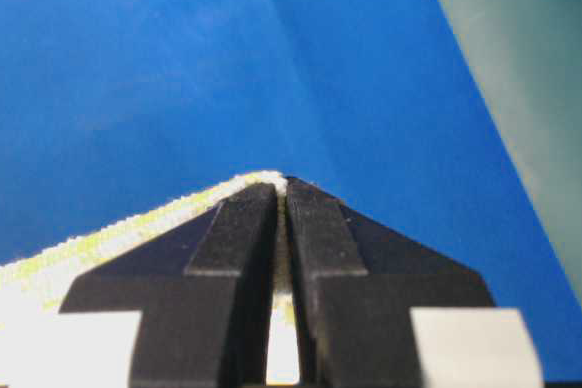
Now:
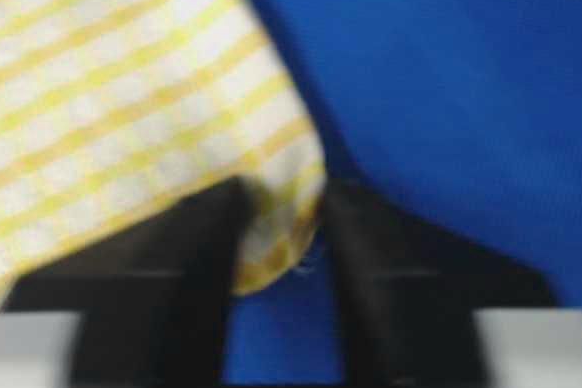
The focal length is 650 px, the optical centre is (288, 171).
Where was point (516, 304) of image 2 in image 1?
on the gripper
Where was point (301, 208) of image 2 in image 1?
moved
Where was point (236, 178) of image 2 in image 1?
moved
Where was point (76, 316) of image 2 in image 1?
on the gripper
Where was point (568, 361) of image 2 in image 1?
moved
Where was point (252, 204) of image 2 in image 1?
moved
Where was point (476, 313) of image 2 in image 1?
on the gripper
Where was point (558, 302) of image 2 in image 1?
on the gripper
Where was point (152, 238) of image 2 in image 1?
on the gripper
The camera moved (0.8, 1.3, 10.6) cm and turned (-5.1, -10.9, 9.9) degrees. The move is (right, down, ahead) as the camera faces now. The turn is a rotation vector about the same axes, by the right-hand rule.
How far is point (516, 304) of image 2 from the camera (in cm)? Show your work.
Match in image 1: it moves with the camera, so can't triangulate
Depth by eye ≈ 8.1 cm
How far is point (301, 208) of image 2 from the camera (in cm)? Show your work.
Match in image 1: it moved, so can't triangulate
Depth by eye ≈ 14.6 cm
